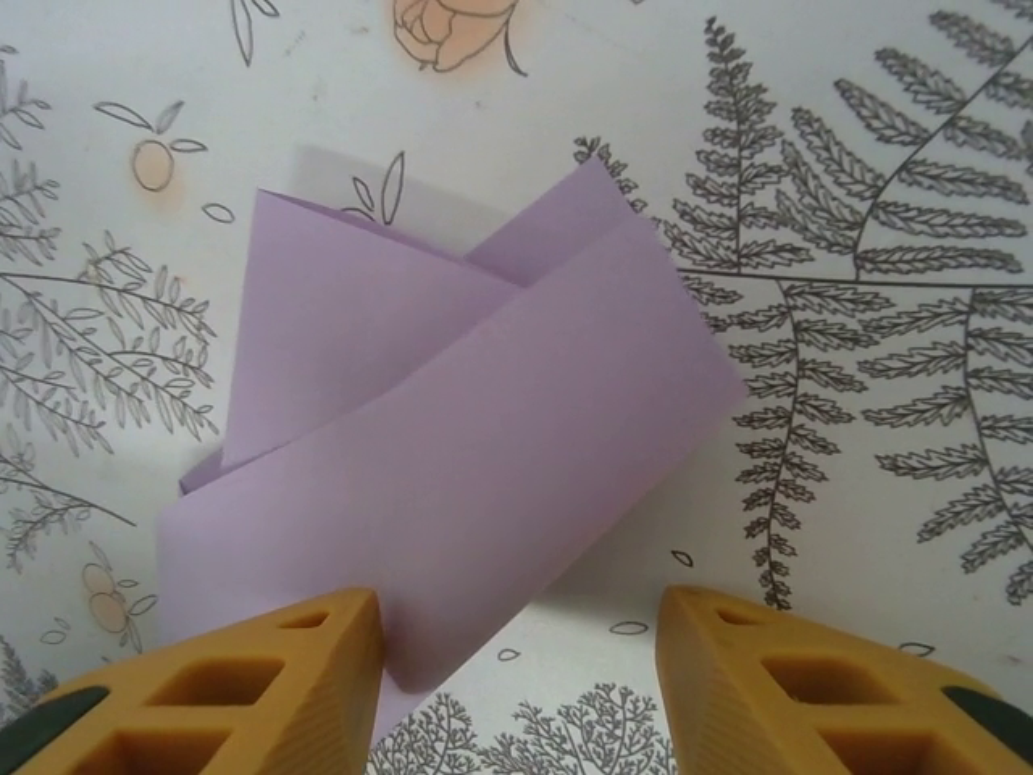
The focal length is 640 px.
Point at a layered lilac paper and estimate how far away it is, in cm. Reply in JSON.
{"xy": [446, 420], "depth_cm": 9.0}
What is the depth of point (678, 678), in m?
0.09
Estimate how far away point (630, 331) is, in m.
0.08
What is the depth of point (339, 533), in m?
0.10
